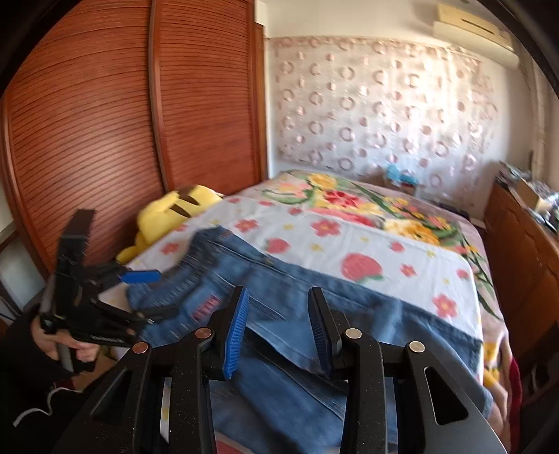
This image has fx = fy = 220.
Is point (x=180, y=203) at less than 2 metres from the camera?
Yes.
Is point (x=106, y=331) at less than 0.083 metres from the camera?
No.
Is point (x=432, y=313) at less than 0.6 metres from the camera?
Yes.
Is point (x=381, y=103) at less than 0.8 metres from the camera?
No.
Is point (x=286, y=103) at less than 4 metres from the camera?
Yes.
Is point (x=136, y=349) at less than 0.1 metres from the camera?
Yes.
